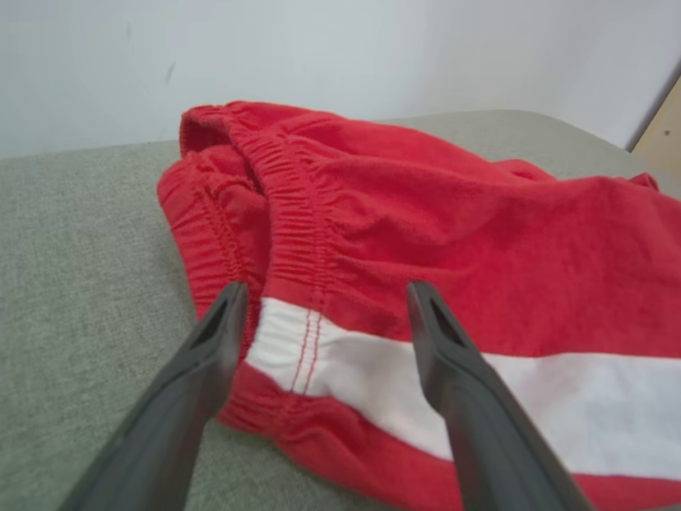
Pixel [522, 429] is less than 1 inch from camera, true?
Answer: no
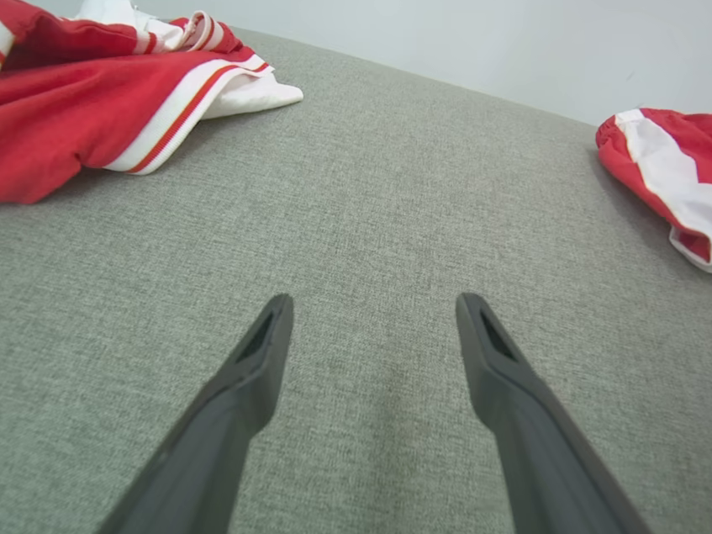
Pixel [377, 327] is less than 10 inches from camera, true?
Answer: yes
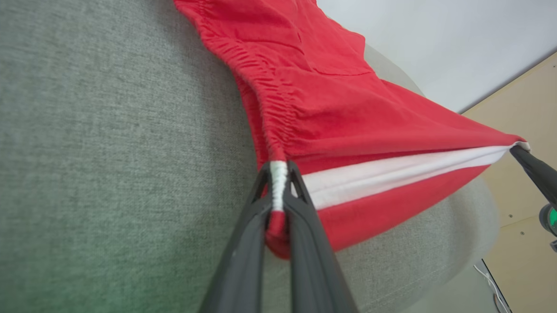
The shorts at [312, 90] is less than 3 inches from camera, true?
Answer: no
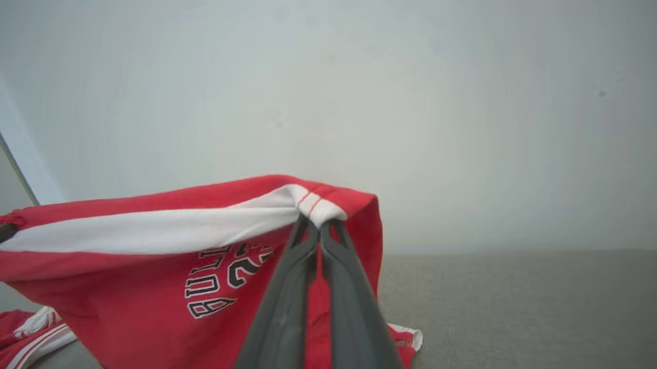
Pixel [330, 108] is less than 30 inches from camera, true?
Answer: yes
